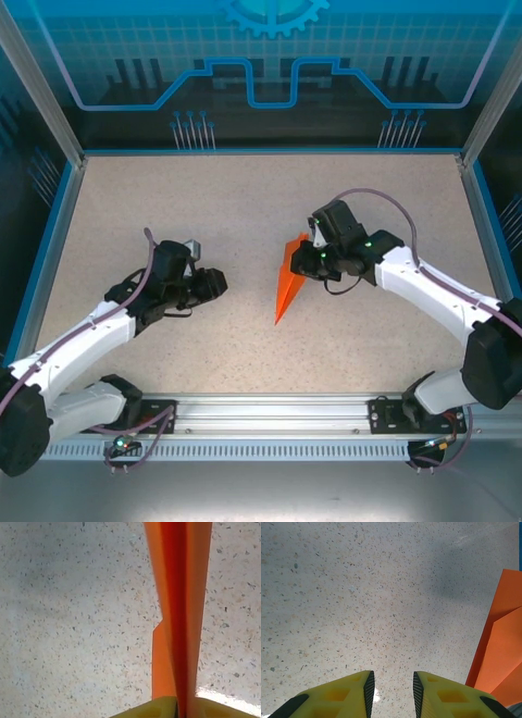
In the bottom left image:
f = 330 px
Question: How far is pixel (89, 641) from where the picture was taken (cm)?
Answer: 33.5cm

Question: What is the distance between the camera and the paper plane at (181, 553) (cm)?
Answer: 9.0cm

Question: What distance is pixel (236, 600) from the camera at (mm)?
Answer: 226mm

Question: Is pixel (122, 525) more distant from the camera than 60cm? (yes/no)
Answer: no

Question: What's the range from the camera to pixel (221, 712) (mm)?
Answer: 79mm

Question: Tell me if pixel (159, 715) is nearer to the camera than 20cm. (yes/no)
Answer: yes

